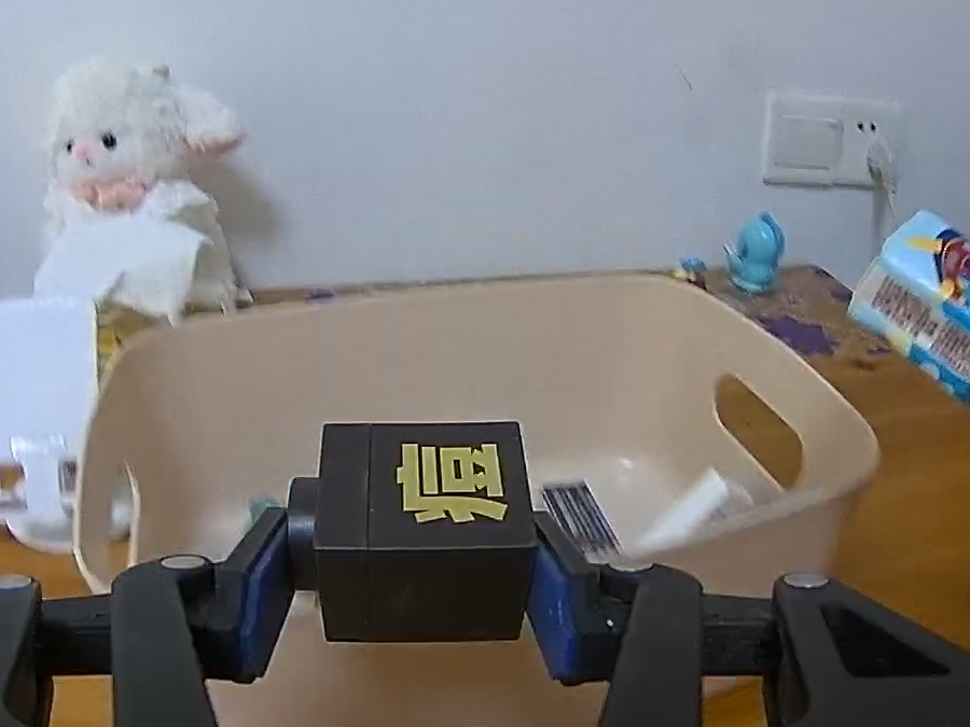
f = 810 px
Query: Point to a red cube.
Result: The camera can't see the red cube from here.
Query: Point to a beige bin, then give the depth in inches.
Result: (817, 407), 12 inches
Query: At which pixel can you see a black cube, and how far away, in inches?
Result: (425, 528), 5 inches
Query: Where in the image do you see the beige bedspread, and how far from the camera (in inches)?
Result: The camera can't see the beige bedspread from here.
